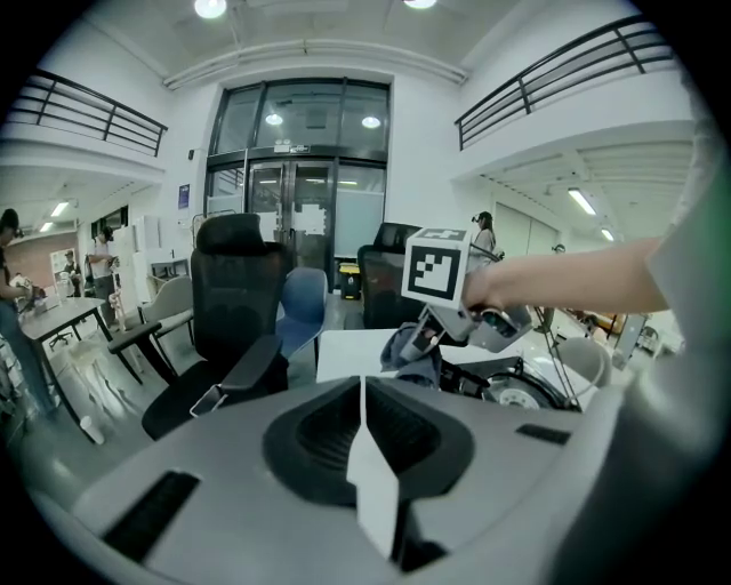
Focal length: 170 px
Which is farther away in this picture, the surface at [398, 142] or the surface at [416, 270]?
It's the surface at [398, 142].
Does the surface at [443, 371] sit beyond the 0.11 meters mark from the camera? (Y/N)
Y
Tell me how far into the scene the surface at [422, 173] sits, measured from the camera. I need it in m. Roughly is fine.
That's 2.6 meters.
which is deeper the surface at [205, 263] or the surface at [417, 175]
Farther: the surface at [417, 175]
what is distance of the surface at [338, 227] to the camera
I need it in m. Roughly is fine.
Depth: 3.0 meters.
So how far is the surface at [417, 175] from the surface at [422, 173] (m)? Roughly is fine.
Around 0.1 meters.
